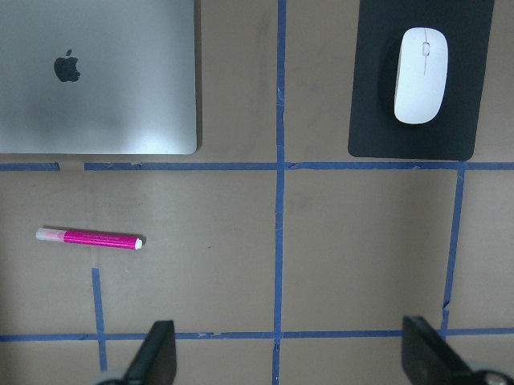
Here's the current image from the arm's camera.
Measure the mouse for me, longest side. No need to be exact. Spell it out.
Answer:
Four inches.
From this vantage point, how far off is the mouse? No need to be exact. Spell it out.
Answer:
Eighteen inches.
